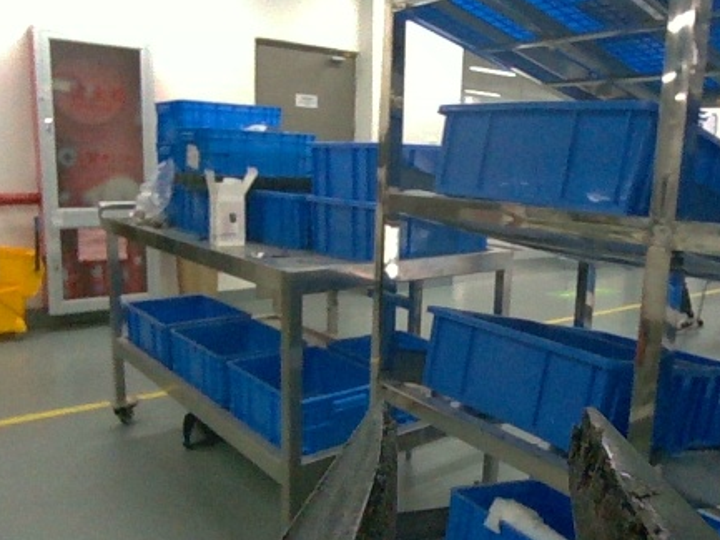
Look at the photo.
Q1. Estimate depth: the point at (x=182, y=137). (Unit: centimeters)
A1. Roughly 246.0 centimeters from the viewpoint.

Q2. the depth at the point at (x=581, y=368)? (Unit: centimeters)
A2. Maybe 108.1 centimeters.

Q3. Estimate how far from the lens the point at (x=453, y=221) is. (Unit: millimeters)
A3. 1243 millimeters or so.

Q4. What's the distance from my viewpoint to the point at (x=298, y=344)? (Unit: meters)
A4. Maybe 1.611 meters.

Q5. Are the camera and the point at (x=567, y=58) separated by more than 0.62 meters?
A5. yes

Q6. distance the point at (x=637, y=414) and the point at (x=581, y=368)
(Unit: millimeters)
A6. That's roughly 180 millimeters.

